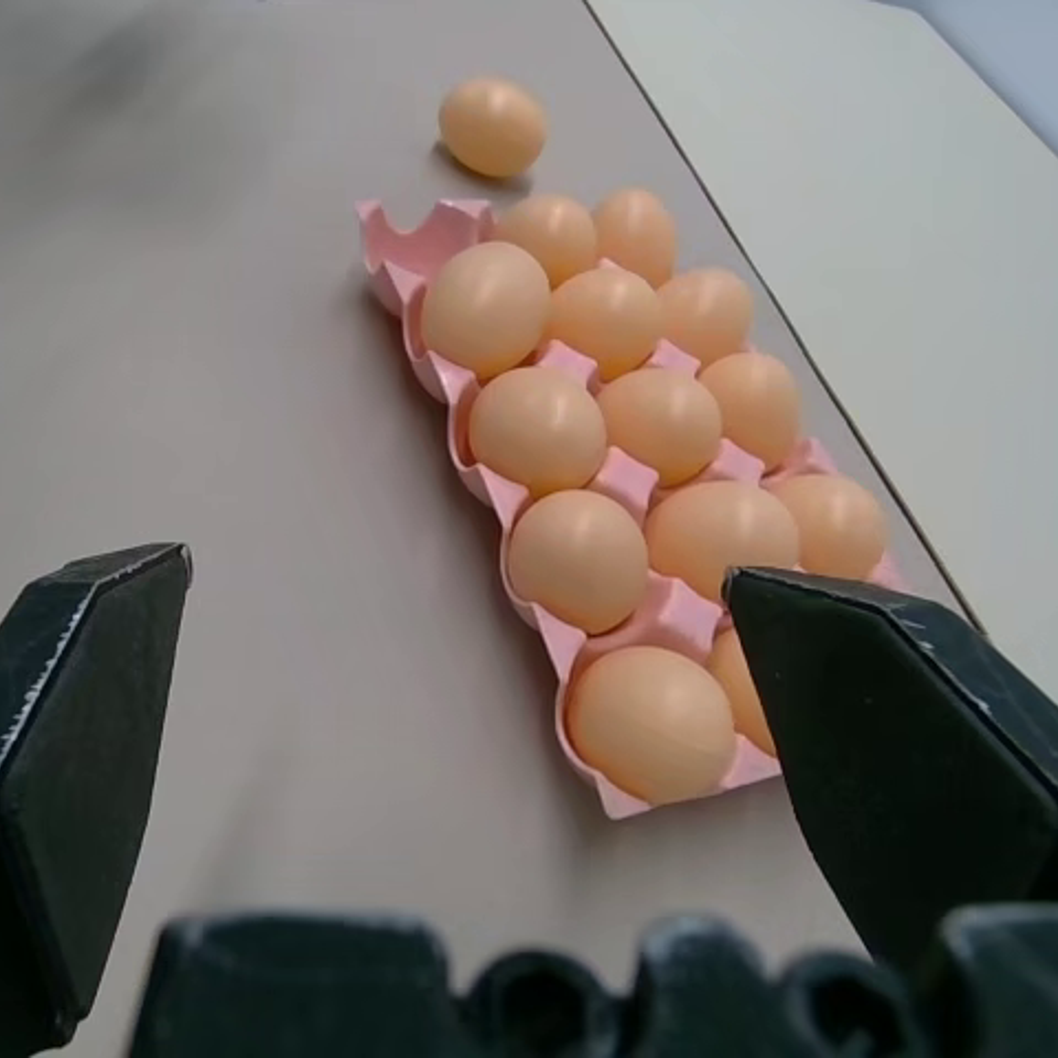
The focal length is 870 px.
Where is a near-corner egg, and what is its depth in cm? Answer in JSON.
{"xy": [534, 419], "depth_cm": 25.4}
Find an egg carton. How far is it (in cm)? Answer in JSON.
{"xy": [682, 622], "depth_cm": 24.1}
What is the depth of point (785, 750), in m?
0.091
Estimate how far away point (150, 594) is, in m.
0.090
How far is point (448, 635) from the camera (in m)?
0.254
